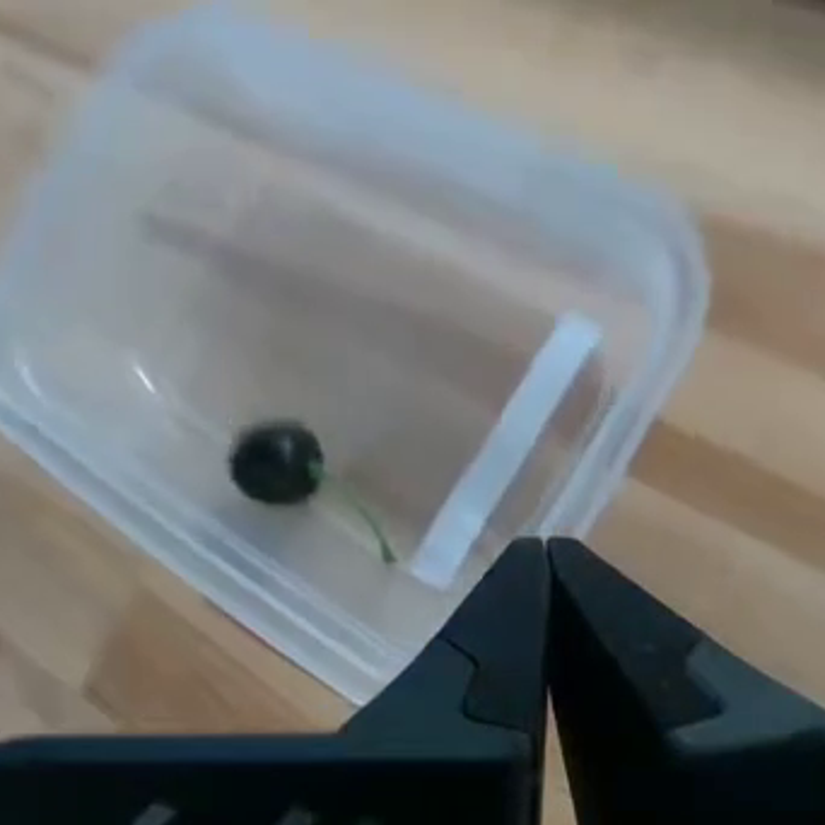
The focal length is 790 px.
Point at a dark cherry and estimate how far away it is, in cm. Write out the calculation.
Position in the image: (278, 454)
Opposite edges: (230, 463), (322, 463)
Size in pixels = 322 − 230 = 92 px
Real size ≈ 2.8 cm
Distance = focal length × real size / size in pixels = 790 × 2.8 / 92 = 24.0 cm
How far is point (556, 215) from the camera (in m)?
0.229
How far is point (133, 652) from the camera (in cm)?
23.8
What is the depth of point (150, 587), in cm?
24.1
